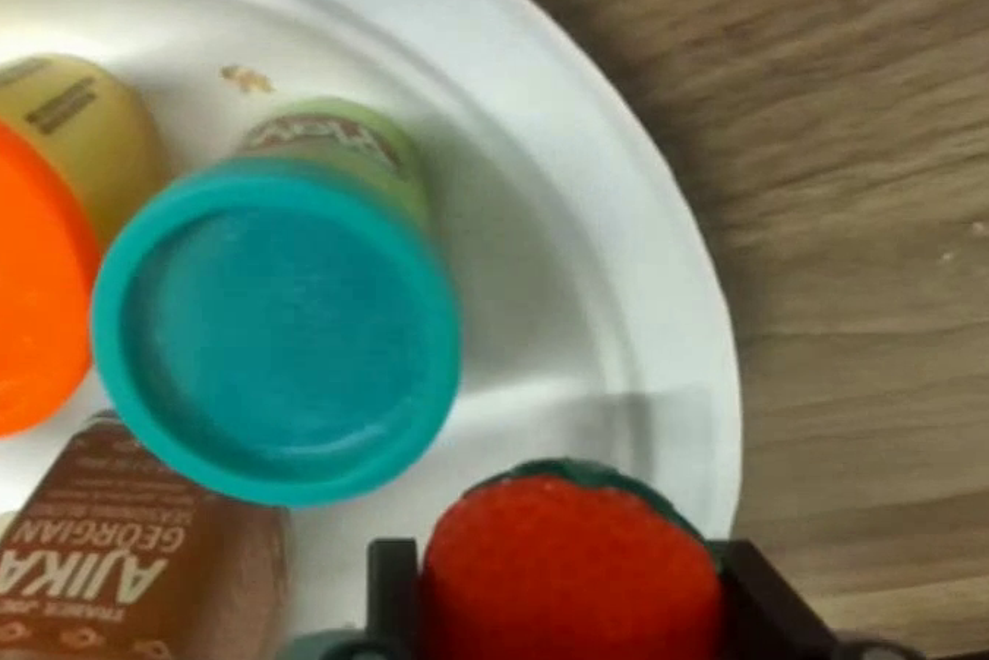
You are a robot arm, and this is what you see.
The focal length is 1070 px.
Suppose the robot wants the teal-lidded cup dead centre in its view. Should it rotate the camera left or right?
Left

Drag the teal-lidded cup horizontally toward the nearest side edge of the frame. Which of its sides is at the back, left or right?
Right

